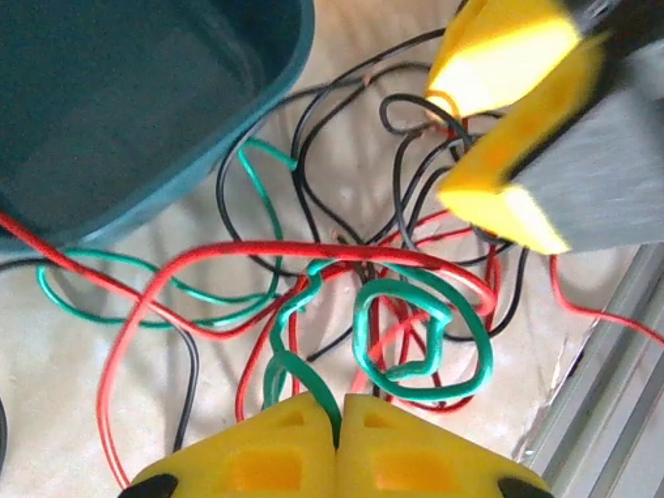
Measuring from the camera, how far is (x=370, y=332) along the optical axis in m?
0.237

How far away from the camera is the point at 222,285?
0.233 metres

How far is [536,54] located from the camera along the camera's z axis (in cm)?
17.9

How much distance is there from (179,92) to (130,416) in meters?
0.148

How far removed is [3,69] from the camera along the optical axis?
229 mm

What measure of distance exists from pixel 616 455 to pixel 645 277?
0.094 meters

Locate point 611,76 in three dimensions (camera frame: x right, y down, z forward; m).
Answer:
(0.062, -0.038, 0.112)

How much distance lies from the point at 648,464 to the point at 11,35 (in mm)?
370

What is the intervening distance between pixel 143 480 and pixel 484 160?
4.69 inches

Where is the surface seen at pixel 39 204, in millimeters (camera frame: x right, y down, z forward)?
(-127, -19, 221)

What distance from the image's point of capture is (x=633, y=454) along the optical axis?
10.07 inches

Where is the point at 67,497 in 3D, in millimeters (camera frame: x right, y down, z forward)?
(-105, 99, 205)

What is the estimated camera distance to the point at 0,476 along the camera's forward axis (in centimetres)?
20.2

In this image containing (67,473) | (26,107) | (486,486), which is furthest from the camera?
(26,107)

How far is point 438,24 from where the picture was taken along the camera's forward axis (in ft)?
0.927

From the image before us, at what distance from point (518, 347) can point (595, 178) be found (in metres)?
0.147

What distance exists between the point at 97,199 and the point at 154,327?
0.062 meters

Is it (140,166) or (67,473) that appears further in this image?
(140,166)

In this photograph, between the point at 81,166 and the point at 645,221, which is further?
the point at 81,166

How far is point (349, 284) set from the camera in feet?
0.800

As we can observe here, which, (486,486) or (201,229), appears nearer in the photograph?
(486,486)

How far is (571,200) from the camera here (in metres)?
0.132

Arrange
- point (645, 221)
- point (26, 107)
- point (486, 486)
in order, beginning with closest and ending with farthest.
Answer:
1. point (486, 486)
2. point (645, 221)
3. point (26, 107)
